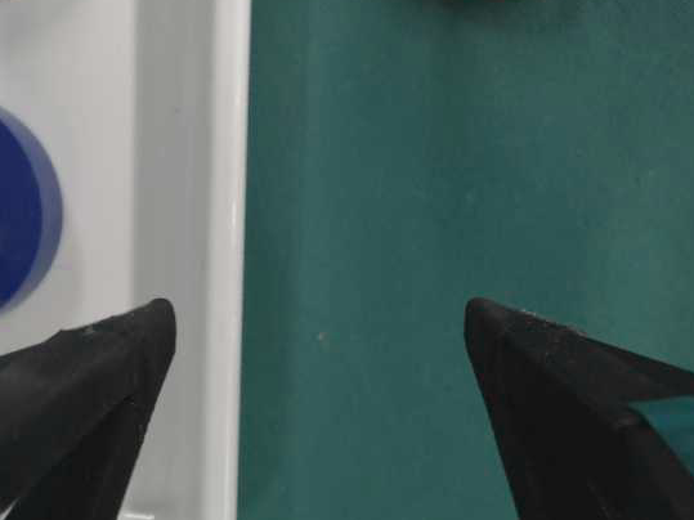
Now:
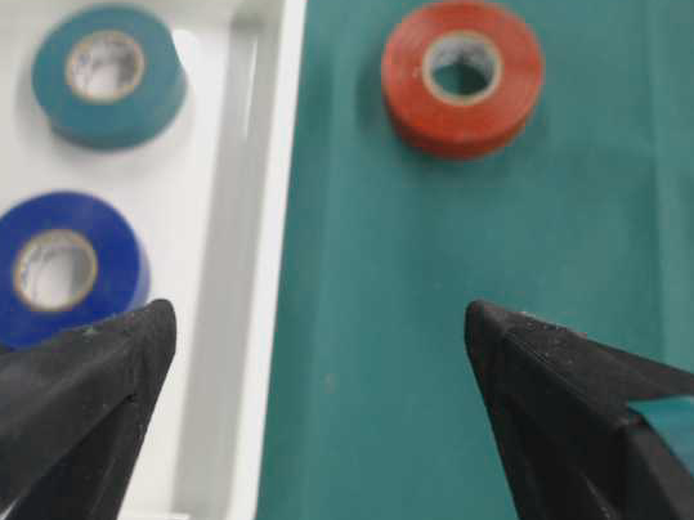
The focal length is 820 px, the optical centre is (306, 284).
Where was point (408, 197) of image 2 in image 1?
[429, 63]
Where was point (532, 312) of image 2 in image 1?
[600, 234]
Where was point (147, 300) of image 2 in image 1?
[63, 234]
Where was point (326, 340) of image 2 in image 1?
[316, 282]
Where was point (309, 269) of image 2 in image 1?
[288, 180]
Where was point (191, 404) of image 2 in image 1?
hidden
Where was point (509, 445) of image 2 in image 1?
on the gripper
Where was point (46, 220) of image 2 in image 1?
out of view
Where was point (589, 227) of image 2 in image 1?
[690, 104]
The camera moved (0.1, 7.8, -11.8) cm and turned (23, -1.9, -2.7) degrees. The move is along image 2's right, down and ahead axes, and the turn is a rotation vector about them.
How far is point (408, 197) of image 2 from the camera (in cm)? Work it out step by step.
In image 1: (429, 63)
Lens distortion: small
Without the rotation = (429, 63) rotated by (-23, 1.9, 2.7) degrees = (456, 404)
Parallax in y = 404 - 197 = 207 px
Pixels from centre = 404 - 284 = 120 px
Depth = (focal length * move down - pixels from centre * move ahead) / parallax = (820 * 7.8 - 120 * (-11.8)) / 207 = (6396 - (-1416)) / 207 = 7812 / 207 = 37.7 cm
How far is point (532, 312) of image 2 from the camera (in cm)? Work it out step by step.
In image 1: (600, 234)
Lens distortion: small
Without the rotation = (600, 234) rotated by (-23, 1.9, 2.7) degrees = (645, 592)
Parallax in y = 592 - 312 = 280 px
Pixels from centre = 592 - 284 = 308 px
Depth = (focal length * move down - pixels from centre * move ahead) / parallax = (820 * 7.8 - 308 * (-11.8)) / 280 = (6396 - (-3634.4)) / 280 = 10030.4 / 280 = 35.8 cm
